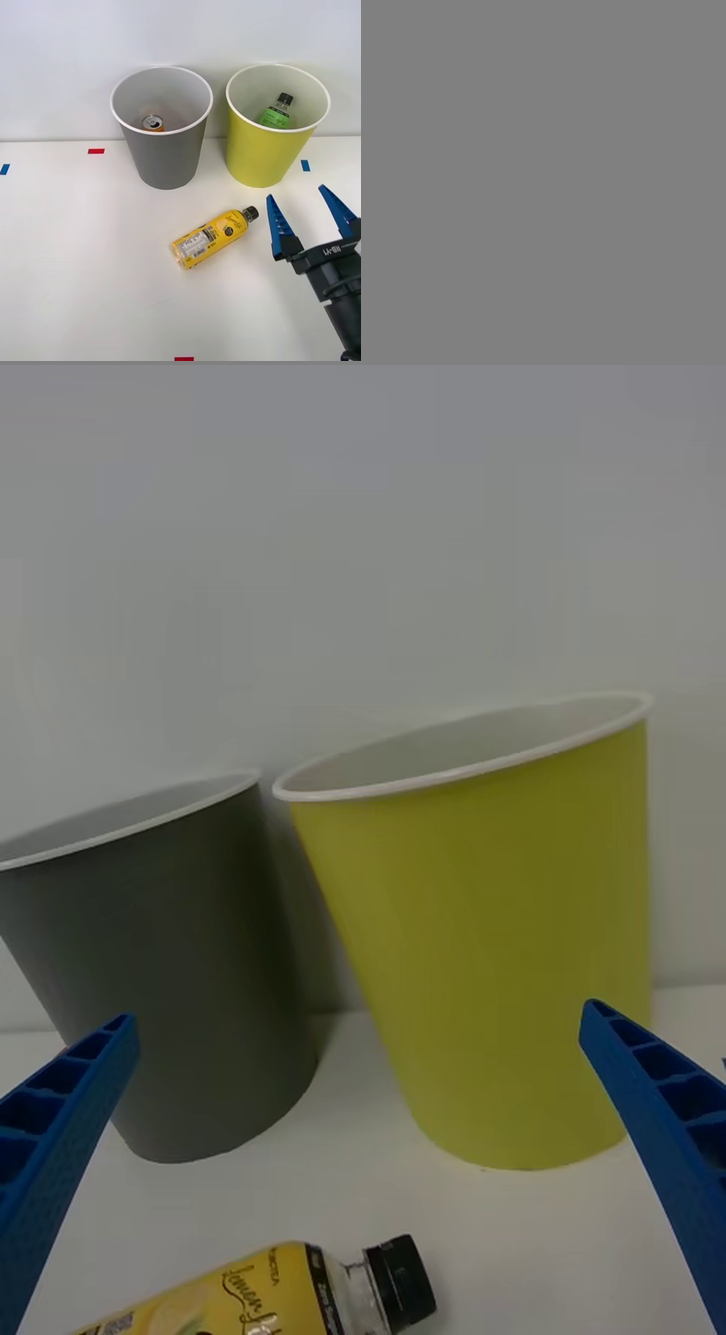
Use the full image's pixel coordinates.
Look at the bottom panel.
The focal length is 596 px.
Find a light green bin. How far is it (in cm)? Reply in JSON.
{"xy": [500, 956], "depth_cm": 28.3}
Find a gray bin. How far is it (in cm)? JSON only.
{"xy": [151, 972], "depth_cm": 35.7}
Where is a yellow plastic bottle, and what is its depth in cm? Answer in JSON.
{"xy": [263, 1293], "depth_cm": 23.1}
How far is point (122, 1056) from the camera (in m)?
0.136
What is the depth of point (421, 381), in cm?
35.6
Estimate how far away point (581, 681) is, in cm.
39.2
